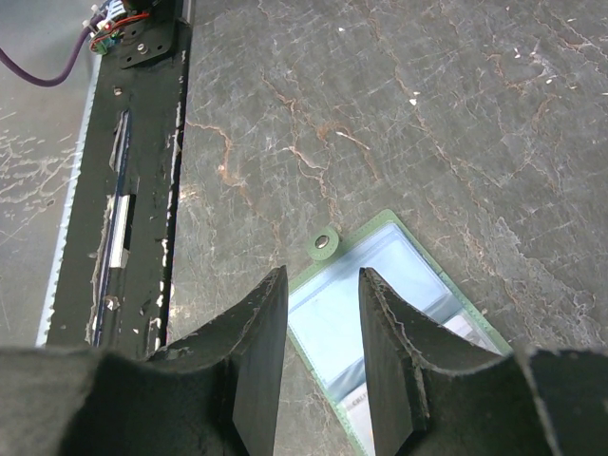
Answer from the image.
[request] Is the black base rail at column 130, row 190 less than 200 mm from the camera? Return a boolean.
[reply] False
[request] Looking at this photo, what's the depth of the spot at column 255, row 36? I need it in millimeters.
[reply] Estimated at 402 mm.
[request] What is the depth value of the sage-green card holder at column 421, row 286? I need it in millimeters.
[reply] About 238 mm from the camera.
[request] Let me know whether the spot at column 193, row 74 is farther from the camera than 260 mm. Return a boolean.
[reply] True
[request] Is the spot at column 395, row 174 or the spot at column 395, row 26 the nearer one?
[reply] The spot at column 395, row 174 is closer.
